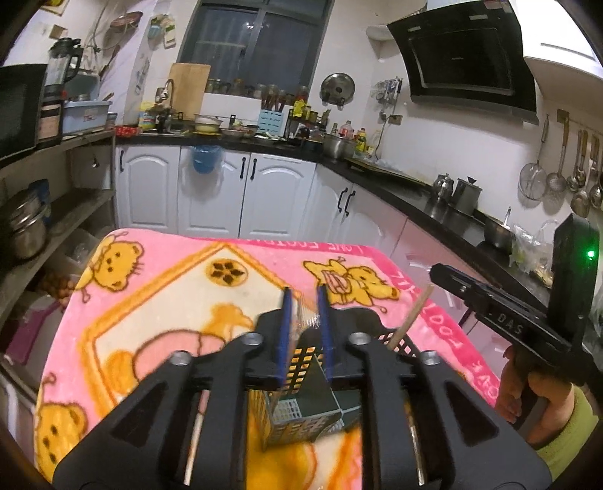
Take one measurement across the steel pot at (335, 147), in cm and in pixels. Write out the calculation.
Physical size ~ 20.8 cm
Edge pixels: (322, 144), (354, 150)
Size in pixels = sqrt((354 - 322)**2 + (150 - 144)**2) = 33 px
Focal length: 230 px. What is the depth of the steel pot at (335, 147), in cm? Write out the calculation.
Depth = focal length * physical size / size in pixels = 230 * 20.8 / 33 = 145.0 cm
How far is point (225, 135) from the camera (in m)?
1.285
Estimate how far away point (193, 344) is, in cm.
28.8
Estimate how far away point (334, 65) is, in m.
1.536
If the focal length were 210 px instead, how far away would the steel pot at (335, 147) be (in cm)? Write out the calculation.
Depth = focal length * physical size / size in pixels = 210 * 20.8 / 33 = 132.4 cm
